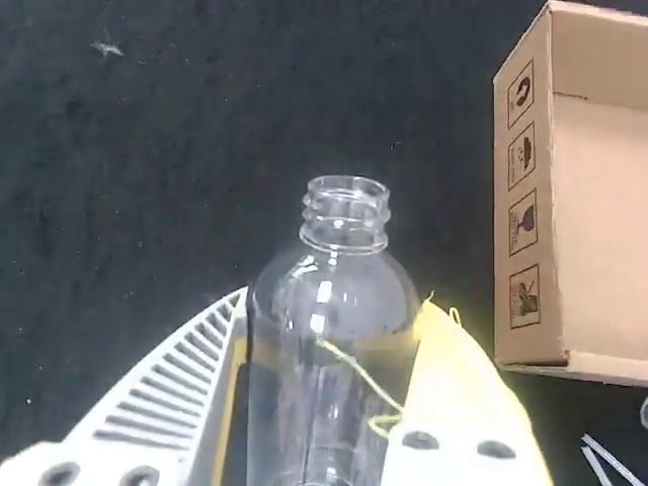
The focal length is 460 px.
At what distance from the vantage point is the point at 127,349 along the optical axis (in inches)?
7.71

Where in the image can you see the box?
[527, 233]

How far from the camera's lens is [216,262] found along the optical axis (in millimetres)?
209

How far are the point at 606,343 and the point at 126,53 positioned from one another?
0.909ft

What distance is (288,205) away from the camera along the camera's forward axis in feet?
0.720

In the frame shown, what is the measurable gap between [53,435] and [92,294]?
5.8cm

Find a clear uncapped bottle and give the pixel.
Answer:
(339,305)

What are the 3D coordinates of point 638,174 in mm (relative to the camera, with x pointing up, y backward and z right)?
(31, -232, 163)

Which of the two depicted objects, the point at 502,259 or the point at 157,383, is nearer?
the point at 157,383

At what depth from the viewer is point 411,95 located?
24.3 centimetres

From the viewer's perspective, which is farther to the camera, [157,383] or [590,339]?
[590,339]

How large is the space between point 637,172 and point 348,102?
0.149 meters

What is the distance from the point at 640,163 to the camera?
234mm

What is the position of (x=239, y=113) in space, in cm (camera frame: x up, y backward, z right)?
(6.3, -23.7, -3.8)

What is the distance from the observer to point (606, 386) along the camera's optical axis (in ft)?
0.663

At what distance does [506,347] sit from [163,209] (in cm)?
16.3

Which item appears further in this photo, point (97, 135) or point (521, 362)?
point (97, 135)

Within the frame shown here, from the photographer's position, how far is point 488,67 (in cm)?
25.3

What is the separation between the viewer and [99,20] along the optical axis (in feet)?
0.844
